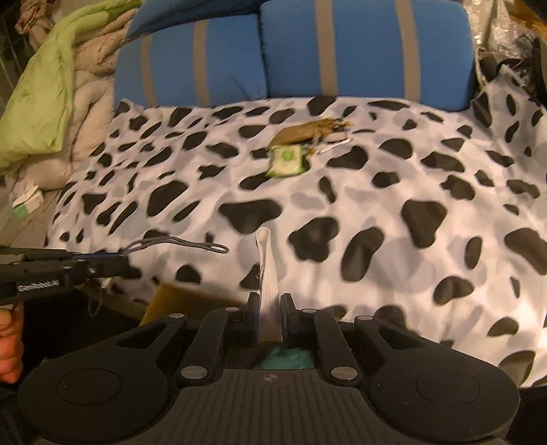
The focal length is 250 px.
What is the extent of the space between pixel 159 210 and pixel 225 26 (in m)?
0.600

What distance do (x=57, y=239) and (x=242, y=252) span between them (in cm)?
55.3

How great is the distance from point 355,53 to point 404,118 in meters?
0.222

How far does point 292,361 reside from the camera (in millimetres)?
272

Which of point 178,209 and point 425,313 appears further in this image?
point 178,209

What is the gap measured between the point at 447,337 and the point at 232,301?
0.919 feet

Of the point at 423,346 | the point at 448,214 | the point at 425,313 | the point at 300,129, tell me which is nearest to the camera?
the point at 423,346

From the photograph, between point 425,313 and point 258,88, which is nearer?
point 425,313

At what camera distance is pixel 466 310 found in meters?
0.239

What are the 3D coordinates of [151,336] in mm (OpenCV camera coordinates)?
(-40, 33, 75)

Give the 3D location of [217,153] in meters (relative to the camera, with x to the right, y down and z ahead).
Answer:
(-0.119, -0.186, 0.539)

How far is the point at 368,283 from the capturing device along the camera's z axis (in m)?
0.296

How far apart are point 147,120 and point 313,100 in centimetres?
57.1

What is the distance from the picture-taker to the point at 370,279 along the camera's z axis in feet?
0.971

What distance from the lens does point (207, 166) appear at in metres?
0.509

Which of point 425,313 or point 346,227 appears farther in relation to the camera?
point 346,227

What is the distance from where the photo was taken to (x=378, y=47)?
0.466 m

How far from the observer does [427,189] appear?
1.115 ft

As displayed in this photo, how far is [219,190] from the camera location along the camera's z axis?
17.59 inches

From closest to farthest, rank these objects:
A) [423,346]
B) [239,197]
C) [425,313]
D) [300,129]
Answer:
[423,346] → [425,313] → [239,197] → [300,129]

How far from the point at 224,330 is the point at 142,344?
0.028 meters

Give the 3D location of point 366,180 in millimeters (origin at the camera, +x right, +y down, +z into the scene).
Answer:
(157, -95, 393)

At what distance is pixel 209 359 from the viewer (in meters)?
0.062
